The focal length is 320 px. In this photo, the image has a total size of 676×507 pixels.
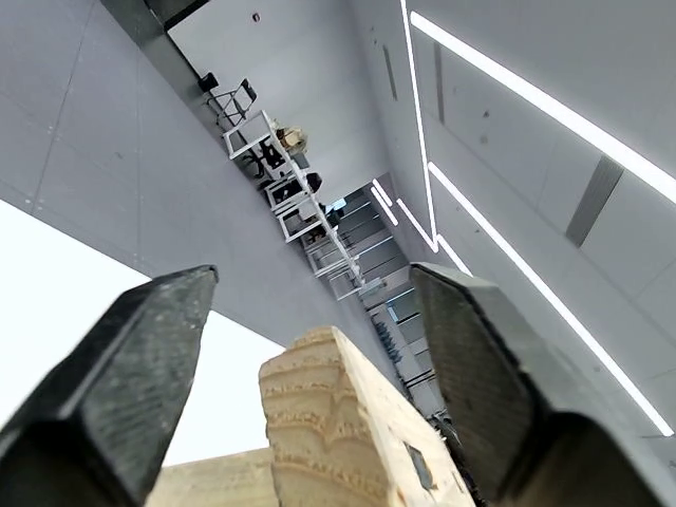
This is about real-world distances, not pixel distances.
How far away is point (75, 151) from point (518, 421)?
1697 millimetres

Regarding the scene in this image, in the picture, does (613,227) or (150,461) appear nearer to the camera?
(150,461)

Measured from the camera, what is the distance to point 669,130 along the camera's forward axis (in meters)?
1.427

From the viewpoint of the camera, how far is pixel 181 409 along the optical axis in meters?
0.078

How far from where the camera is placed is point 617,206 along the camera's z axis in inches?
73.73

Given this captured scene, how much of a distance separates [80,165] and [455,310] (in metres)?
1.654

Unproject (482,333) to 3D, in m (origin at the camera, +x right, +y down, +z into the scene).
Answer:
(0.029, 0.014, 0.061)

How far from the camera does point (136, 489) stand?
0.204 ft

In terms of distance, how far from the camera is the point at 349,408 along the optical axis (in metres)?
0.098

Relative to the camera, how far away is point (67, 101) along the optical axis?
4.491ft

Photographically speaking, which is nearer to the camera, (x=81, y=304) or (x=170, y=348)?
(x=170, y=348)

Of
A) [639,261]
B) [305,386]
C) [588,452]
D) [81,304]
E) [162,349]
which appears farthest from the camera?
[639,261]

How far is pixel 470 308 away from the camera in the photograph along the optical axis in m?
0.065

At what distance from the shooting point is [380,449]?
87mm

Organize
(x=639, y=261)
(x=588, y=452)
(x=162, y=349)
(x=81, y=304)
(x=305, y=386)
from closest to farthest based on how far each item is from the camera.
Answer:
(x=588, y=452), (x=162, y=349), (x=305, y=386), (x=81, y=304), (x=639, y=261)

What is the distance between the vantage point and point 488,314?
62mm

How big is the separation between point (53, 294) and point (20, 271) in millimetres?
30

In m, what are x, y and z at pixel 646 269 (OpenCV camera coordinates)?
(1.846, 0.048, 1.855)

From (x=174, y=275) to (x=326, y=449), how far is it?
0.215ft

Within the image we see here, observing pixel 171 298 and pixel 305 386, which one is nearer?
pixel 171 298

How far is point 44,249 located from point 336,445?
13.39 inches

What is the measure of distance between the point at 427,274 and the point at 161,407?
0.069 meters

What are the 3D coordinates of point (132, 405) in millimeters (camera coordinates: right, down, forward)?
(-38, 27, 62)
